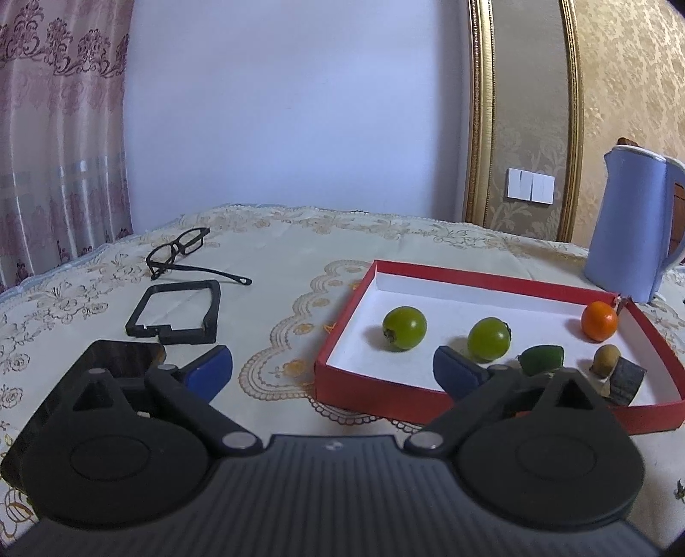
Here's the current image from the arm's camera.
Input: How far is the tablecloth @ (278, 266) from where the picture was taken?
(1) 9 inches
(2) 16 inches
(3) 30 inches
Output: 2
Input: How far does the orange fruit @ (600, 320) lie from the point of view of this shot?
(1) 9 inches
(2) 19 inches
(3) 13 inches
(4) 6 inches
Output: 1
Input: Who's farther from the camera here, the spot at (522, 48) or the spot at (320, 282)?
(1) the spot at (320, 282)
(2) the spot at (522, 48)
Output: 2
Input: Which of these two is further from the camera: the spot at (180, 174), the spot at (388, 80)?
(1) the spot at (180, 174)
(2) the spot at (388, 80)
Output: 1
Input: Give the depth of the spot at (327, 200) relative to the camera.
(1) 22 inches
(2) 12 inches
(3) 39 inches
Output: 3
Input: need distance the spot at (237, 242) to the orange fruit @ (600, 320)
(1) 7 inches
(2) 11 inches
(3) 20 inches
(4) 4 inches
Output: 3
